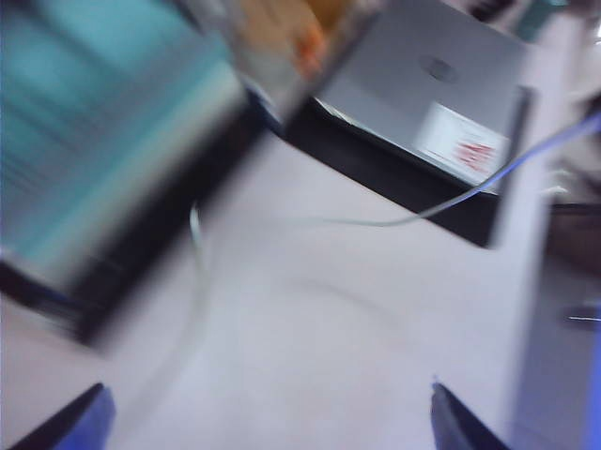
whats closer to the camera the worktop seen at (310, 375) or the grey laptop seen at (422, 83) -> the worktop
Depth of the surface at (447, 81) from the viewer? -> around 55.9 cm
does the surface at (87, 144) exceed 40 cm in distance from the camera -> no
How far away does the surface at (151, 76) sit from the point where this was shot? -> around 33.4 cm
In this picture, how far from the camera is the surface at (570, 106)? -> around 63.2 cm
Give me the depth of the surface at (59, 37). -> around 33.4 cm
